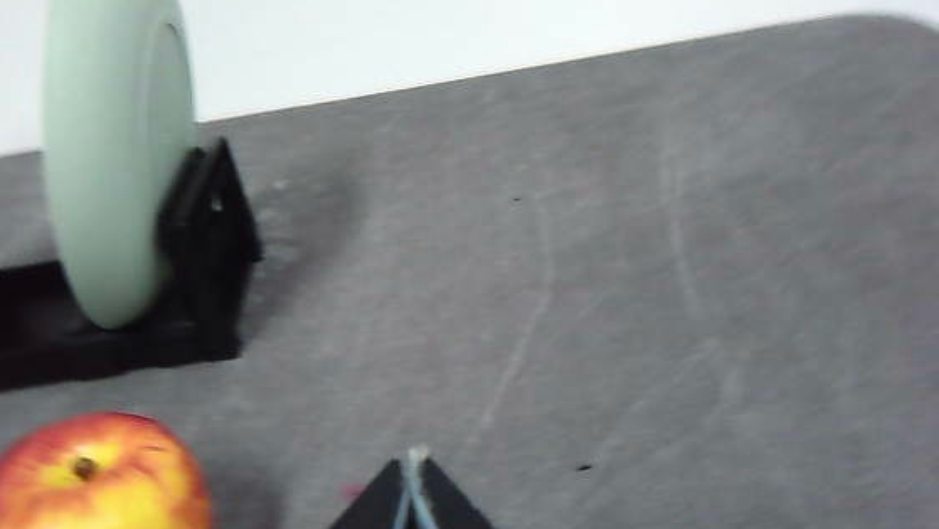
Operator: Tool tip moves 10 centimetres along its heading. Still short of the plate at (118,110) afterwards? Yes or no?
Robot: Yes.
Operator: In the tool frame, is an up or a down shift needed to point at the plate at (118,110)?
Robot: Up.
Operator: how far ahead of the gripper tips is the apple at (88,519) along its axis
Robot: ~7.3 centimetres.
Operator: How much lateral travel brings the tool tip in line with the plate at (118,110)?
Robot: Left: 12.1 centimetres.
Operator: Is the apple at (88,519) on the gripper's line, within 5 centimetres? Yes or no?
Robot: No.
